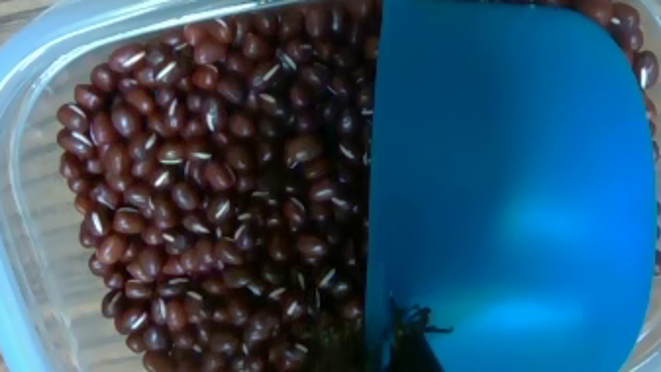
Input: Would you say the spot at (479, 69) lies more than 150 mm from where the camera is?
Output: No.
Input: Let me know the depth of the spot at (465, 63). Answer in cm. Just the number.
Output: 10.8
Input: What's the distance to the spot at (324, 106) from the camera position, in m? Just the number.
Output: 0.142
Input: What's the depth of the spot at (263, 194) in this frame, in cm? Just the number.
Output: 14.5
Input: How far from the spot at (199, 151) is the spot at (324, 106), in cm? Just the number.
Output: 2.9
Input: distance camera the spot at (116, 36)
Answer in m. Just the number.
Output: 0.124
